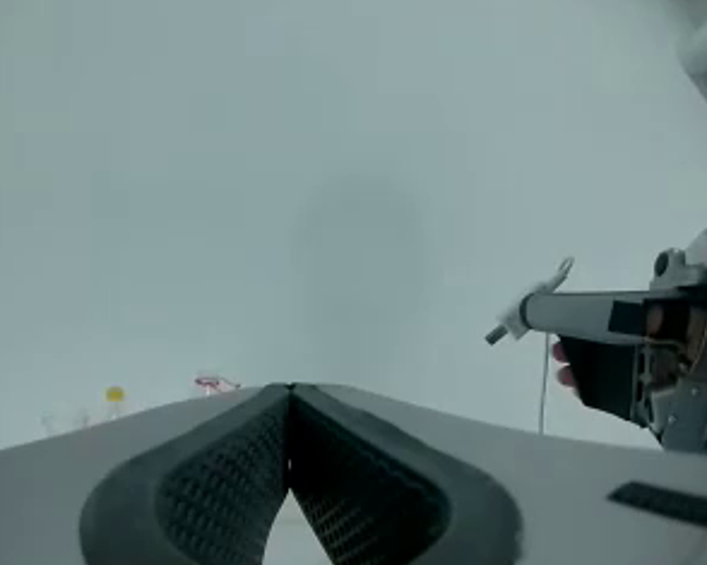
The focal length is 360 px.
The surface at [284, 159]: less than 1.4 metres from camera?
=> yes
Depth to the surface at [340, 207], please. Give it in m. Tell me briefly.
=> The surface at [340, 207] has a depth from the camera of 0.670 metres.
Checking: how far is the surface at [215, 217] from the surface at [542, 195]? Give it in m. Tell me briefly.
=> The estimated distance from the surface at [542, 195] to the surface at [215, 217] is 0.709 metres.
